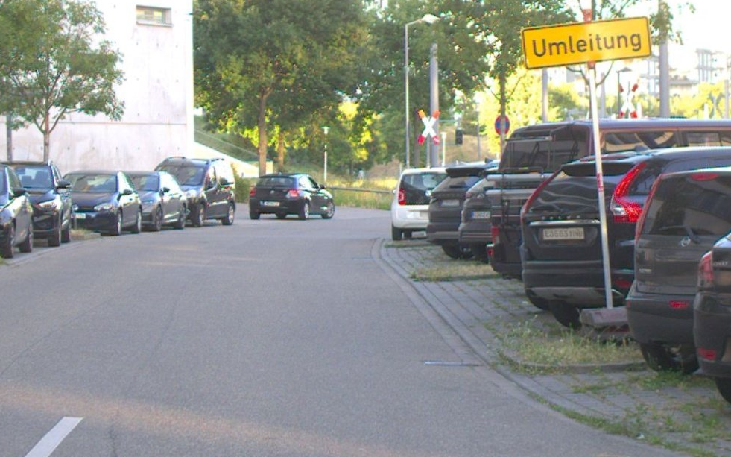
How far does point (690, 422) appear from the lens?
51.3 ft

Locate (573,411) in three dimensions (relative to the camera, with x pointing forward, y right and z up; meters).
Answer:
(16.93, 1.37, -1.19)

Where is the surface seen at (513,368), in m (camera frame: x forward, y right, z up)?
(20.51, 1.18, -1.11)

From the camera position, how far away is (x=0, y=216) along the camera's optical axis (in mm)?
35781

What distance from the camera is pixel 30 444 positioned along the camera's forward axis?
1417 cm

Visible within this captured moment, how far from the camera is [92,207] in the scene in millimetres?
56633

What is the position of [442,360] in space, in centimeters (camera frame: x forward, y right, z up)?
(2134, 64, -109)

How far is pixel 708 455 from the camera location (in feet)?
46.6

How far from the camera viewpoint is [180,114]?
76.3m

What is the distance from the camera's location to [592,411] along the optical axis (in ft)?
54.6

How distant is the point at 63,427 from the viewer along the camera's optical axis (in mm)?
15220

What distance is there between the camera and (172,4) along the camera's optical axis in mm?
76446
